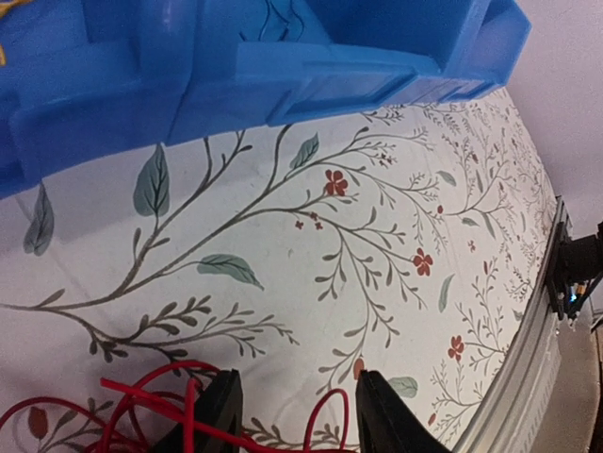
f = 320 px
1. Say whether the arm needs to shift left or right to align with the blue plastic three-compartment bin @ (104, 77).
Going by the photo, left.
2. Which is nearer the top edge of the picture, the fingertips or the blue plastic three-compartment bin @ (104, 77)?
The blue plastic three-compartment bin @ (104, 77) is nearer the top of the picture than the fingertips.
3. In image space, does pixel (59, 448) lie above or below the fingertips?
Pixel (59, 448) appears below the fingertips in the frame.
